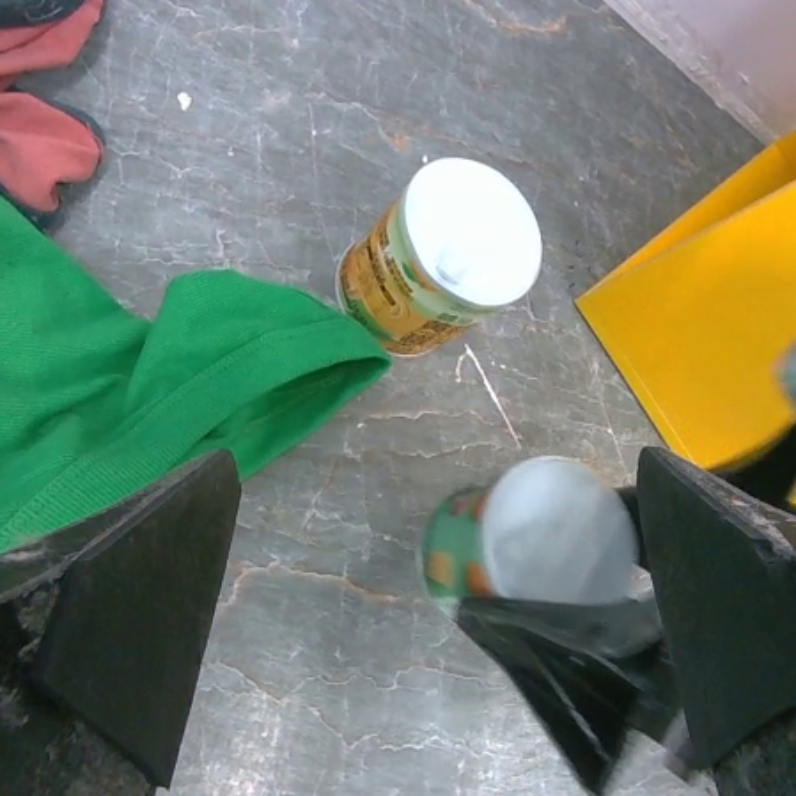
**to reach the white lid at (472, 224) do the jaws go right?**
Yes.

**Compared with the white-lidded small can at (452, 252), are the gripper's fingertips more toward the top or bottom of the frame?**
Bottom.

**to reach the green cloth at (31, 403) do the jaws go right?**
No.

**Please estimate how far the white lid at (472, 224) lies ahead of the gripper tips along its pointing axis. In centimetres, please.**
18 cm.

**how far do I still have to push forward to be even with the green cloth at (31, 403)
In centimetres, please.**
7 cm.

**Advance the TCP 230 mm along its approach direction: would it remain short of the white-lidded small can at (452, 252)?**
No.

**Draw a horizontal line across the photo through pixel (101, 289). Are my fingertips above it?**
No.

